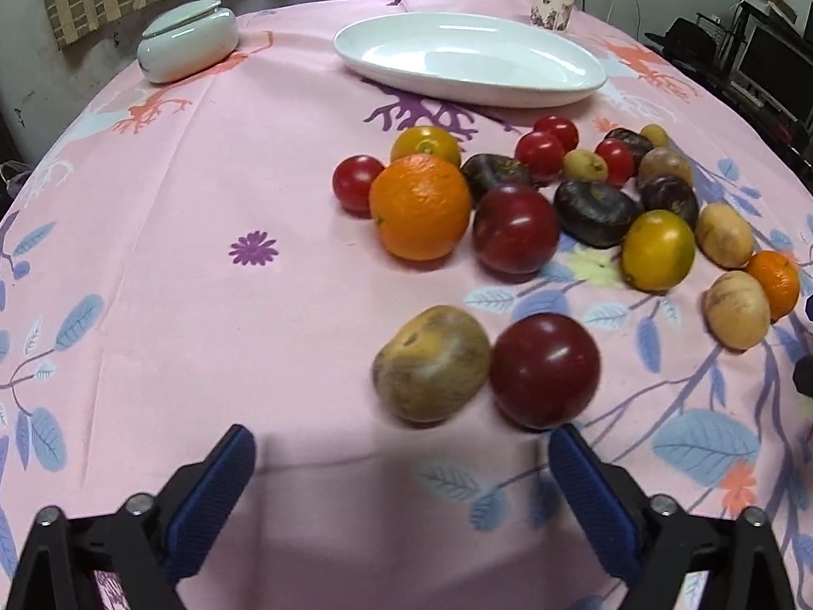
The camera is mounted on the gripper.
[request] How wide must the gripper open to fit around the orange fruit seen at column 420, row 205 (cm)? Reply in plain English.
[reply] The orange fruit seen at column 420, row 205 is roughly 4.1 cm across.
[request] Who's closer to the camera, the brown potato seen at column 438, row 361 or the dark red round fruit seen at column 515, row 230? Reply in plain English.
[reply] Weighing the brown potato seen at column 438, row 361 against the dark red round fruit seen at column 515, row 230 for camera distance, the nearer is the brown potato.
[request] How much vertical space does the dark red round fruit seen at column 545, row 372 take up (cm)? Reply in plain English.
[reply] The dark red round fruit seen at column 545, row 372 stands 3.3 cm high.
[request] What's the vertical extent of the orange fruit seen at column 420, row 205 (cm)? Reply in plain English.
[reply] The orange fruit seen at column 420, row 205 stands 3.7 cm high.
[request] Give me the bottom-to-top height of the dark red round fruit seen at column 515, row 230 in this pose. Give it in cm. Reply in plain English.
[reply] As it sits, the dark red round fruit seen at column 515, row 230 is 3.1 cm tall.
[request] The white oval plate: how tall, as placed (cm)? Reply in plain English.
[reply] In this pose, the height of the white oval plate is 3.5 cm.
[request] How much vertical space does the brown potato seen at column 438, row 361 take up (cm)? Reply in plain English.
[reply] As it sits, the brown potato seen at column 438, row 361 is 3.0 cm tall.
